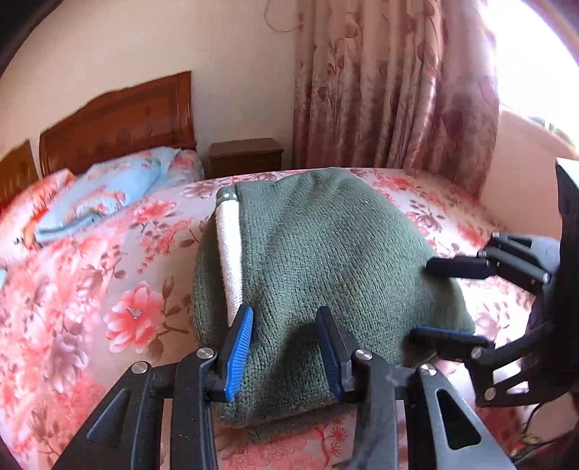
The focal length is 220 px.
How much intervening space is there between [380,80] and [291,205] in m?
0.769

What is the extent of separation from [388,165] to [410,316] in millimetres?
659

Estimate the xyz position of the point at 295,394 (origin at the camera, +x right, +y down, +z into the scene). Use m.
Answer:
(0.005, 0.072, 0.097)

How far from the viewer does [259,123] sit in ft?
4.809

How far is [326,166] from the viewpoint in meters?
1.145

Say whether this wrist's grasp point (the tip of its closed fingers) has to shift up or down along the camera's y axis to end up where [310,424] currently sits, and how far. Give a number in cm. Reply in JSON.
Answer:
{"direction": "down", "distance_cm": 8.6}

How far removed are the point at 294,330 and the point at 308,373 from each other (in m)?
0.025

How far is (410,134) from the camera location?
495 millimetres

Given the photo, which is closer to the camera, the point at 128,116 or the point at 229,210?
the point at 229,210

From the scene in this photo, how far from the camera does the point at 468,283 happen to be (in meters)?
0.220

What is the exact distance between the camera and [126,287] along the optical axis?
206 mm

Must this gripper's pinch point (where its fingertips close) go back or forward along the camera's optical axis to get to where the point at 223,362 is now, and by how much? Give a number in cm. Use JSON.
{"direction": "back", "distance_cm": 5.9}

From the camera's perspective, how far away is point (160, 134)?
1208 mm

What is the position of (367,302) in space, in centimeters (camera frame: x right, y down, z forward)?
(5.0, 3.1, 12.8)

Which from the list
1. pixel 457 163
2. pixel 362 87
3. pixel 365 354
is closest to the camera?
pixel 365 354

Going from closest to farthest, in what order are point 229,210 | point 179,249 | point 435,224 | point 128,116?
point 229,210
point 179,249
point 435,224
point 128,116

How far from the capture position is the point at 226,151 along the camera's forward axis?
1.309m

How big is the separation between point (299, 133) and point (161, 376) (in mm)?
1548

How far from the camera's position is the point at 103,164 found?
0.818m

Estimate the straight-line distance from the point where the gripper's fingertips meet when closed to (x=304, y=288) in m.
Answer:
0.018

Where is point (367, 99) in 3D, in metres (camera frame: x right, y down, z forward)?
(0.313, -0.580, 0.657)

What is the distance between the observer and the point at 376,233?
0.547 ft

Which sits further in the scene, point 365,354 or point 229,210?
point 229,210

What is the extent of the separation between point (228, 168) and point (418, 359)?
1.418 m

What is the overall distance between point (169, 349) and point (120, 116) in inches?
67.53

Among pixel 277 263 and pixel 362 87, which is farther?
pixel 362 87

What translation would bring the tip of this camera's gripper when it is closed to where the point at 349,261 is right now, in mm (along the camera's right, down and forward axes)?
(44, -28, 19)
